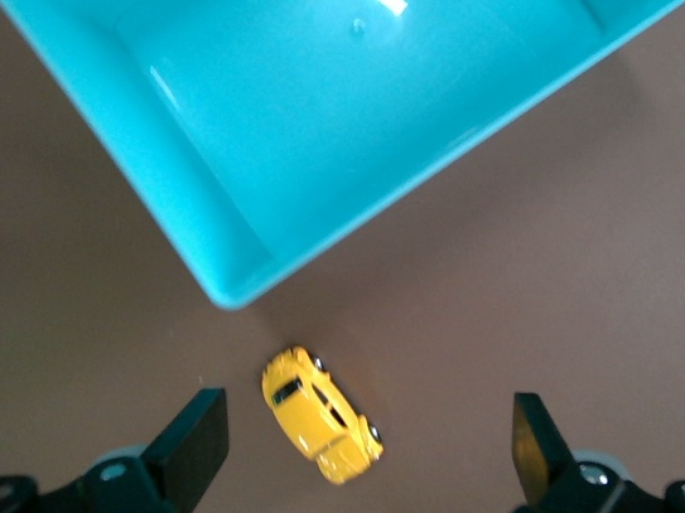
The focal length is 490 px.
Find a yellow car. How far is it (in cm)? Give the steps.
Position in the image: (334, 436)
Edge pixels: (272, 359), (363, 471)
Size in the image = sqrt((363 - 272)**2 + (471 - 359)**2) = 144 px
Real size ~ 10.7 cm
Distance from the camera = focal length * real size / size in the image = 490 * 10.7 / 144 = 36.4 cm
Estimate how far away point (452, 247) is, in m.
0.365
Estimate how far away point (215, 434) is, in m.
0.141
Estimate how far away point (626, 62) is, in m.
0.354
